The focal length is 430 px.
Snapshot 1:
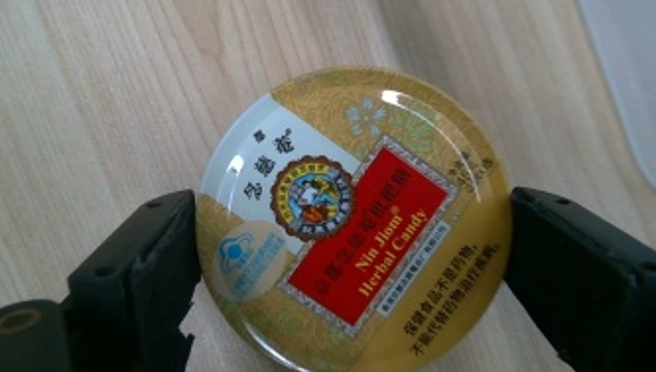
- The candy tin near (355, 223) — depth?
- Around 7.9 centimetres.
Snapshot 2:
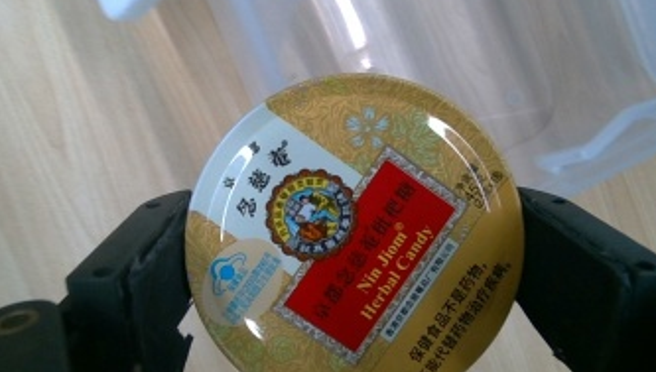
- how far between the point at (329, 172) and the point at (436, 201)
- Around 2.1 centimetres.
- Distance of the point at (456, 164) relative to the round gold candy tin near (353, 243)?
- Around 2.5 centimetres.
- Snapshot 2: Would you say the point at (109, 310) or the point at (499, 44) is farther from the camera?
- The point at (499, 44).
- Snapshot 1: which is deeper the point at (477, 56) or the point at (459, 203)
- The point at (477, 56).
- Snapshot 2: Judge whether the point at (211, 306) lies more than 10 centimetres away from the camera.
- No.
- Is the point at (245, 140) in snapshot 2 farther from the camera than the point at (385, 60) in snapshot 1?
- No.
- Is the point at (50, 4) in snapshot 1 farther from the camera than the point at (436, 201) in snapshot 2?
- Yes.
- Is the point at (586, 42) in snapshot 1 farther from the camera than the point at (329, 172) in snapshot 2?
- Yes.
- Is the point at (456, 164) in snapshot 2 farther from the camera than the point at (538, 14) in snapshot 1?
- No.
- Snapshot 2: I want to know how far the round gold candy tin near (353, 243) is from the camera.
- Around 8.2 centimetres.
